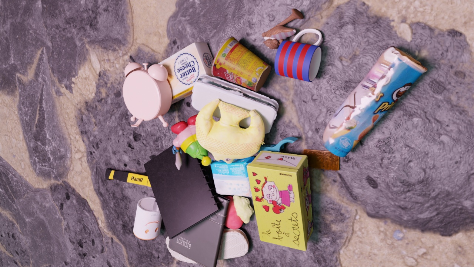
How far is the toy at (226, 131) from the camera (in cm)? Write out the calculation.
Edges: (195, 131), (265, 131)
Real span: about 16.2 cm
Span in the image = 265 - 195 = 70 px
Focal length: about 340 px
Distance from the camera = focal length * real span / span in the image = 340 * 16.2 / 70 = 78.7 cm
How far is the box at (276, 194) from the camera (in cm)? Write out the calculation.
Edges: (278, 152), (285, 246)
Real span: about 21.9 cm
Span in the image = sqrt((285 - 278)^2 + (246 - 152)^2) = 94 px
Distance from the camera = focal length * real span / span in the image = 340 * 21.9 / 94 = 79.2 cm
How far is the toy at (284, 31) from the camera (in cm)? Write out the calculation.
Edges: (265, 44), (302, 13)
Real span: about 10.6 cm
Span in the image = sqrt((302 - 265)^2 + (44 - 13)^2) = 48 px
Distance from the camera = focal length * real span / span in the image = 340 * 10.6 / 48 = 75.1 cm
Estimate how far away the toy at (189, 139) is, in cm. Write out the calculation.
Edges: (191, 116), (207, 166)
Real span: about 13.6 cm
Span in the image = sqrt((207 - 191)^2 + (166 - 116)^2) = 52 px
Distance from the camera = focal length * real span / span in the image = 340 * 13.6 / 52 = 88.9 cm
